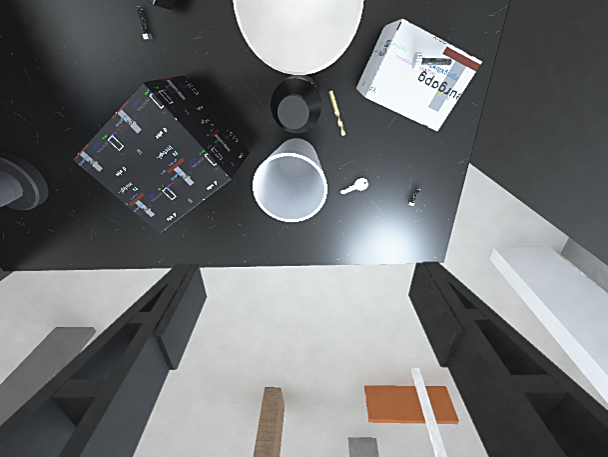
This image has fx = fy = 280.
**Question:** Which one's further back, the key at pixel (356, 185) or the bolt at pixel (428, 61)?
**Answer:** key

**Question:** How far off is the box at pixel (420, 85) from whoever took this picture (centimeters)? Digits only.
**Answer:** 27.2

**Question:** please estimate depth for the bowl at pixel (299, 23)
I need it in centimeters. Digits only.
**Answer:** 31.6

